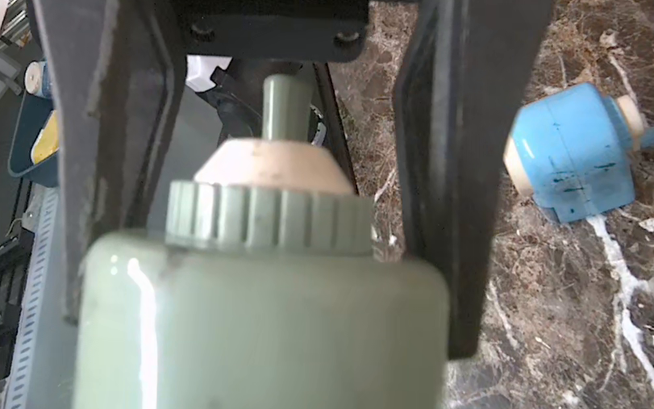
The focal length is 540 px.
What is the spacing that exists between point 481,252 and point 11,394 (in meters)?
0.721

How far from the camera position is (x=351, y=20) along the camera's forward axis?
0.137 meters

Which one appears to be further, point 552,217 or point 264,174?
point 552,217

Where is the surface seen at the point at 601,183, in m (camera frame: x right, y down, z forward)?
(0.172, -0.015, 0.378)

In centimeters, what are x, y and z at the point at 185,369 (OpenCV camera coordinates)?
(-1.7, 1.8, 6.4)

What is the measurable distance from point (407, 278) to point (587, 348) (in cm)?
36.0

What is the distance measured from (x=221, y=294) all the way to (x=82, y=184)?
0.042 metres

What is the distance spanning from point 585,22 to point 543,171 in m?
0.183

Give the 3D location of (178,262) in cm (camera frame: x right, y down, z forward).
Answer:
(-1.9, 0.7, 6.6)

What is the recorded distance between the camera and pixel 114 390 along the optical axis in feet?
0.222

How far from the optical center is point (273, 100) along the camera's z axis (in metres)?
0.093

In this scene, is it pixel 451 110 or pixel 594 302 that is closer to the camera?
pixel 451 110

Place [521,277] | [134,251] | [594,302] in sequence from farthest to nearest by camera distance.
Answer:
1. [521,277]
2. [594,302]
3. [134,251]

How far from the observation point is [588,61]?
1.524ft

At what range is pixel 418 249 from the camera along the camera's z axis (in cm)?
10.4

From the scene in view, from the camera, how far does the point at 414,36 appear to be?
0.117 metres

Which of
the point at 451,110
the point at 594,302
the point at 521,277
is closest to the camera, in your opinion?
the point at 451,110

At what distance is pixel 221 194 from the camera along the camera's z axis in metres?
0.075

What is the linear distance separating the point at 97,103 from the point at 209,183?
29 millimetres

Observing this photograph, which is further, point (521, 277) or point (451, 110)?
point (521, 277)

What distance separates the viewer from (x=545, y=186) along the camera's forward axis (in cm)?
37.5

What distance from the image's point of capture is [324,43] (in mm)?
145
